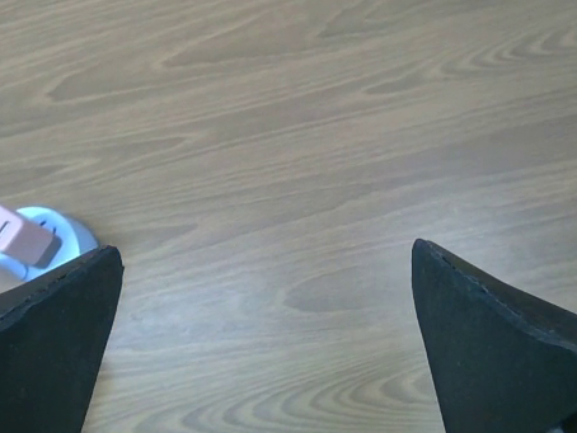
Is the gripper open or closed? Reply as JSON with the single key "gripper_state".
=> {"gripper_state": "open"}
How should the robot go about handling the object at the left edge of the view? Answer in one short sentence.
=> Move the camera left to see the whole object first, then grip it gently by its sides.
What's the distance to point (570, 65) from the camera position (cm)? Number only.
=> 35.4
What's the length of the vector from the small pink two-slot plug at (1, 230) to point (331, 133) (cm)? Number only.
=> 23.5
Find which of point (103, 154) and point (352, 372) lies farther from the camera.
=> point (103, 154)
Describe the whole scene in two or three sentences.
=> A wood-grain surface fills most of the view, with the two dark jaws of a gripper reaching in from the lower left and lower right. At the left edge, partly cut off and partly behind a jaw, is a rounded light blue piece with a small pinkish block on it. The surface between the jaws is empty.
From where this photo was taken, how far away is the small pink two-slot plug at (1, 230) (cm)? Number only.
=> 32.1
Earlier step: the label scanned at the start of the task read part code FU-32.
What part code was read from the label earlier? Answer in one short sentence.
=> The part code was FU-32.
